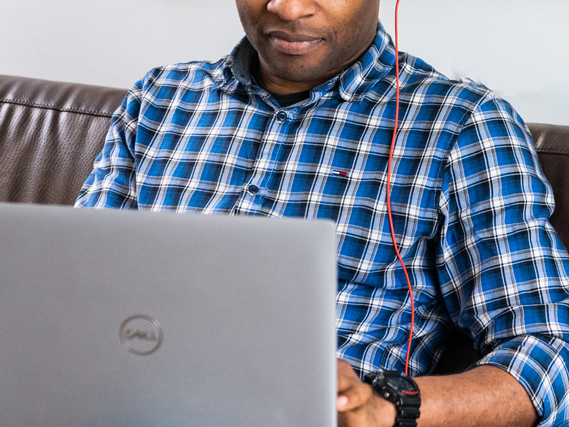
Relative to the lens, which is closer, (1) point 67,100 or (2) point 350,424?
(2) point 350,424

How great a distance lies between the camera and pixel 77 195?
1.65 meters

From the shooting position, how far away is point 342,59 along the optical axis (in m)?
1.43

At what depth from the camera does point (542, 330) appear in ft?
4.01

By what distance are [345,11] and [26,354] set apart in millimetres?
588

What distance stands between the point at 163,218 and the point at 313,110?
499mm

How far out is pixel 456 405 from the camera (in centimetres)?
113

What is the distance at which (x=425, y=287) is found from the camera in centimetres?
133

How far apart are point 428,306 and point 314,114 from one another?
268 millimetres

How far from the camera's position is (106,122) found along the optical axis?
5.47 ft

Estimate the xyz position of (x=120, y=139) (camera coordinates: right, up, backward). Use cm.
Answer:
(-21, 10, -156)

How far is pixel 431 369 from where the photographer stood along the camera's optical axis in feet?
4.49

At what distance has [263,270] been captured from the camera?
942 millimetres

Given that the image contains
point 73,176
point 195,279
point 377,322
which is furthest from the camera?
point 73,176

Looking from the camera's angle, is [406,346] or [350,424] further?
[406,346]

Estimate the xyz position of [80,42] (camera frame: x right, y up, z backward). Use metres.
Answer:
(-0.35, 0.29, -2.06)

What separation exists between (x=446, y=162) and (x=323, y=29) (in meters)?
0.23

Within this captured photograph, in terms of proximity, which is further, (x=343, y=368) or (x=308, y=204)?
(x=308, y=204)

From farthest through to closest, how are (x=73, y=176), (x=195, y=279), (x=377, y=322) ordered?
(x=73, y=176)
(x=377, y=322)
(x=195, y=279)

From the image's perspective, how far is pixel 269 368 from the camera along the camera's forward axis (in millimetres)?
957

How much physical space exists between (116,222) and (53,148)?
0.76 meters

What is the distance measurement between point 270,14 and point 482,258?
398 millimetres

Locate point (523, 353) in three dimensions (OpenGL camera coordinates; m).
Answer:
(0.24, -0.14, -1.19)
